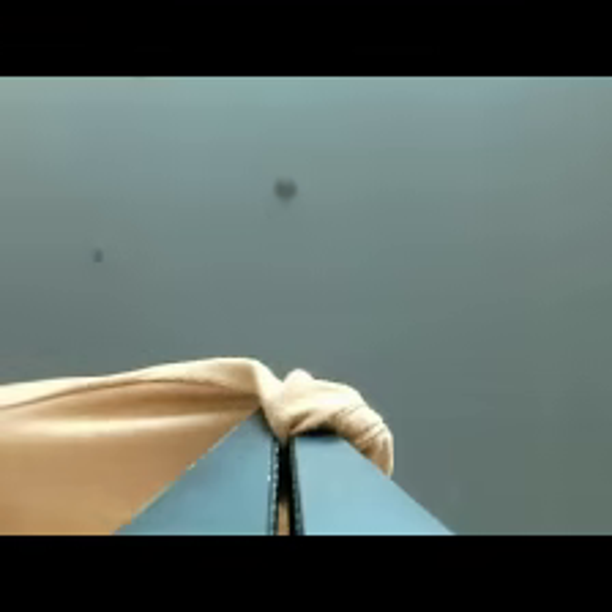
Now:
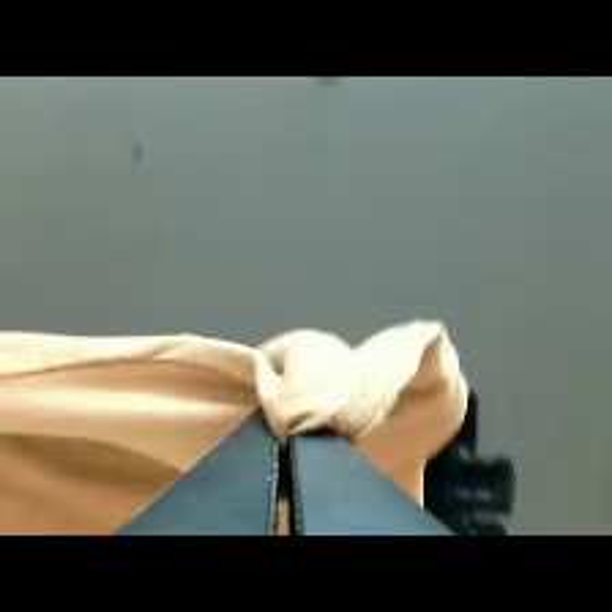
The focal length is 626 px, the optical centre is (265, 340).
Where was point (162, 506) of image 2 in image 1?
on the gripper
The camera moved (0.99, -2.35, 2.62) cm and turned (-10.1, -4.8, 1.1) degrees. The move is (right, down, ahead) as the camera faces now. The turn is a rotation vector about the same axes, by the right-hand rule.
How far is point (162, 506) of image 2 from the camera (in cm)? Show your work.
Match in image 1: it moves with the camera, so can't triangulate
Depth by eye ≈ 10.6 cm
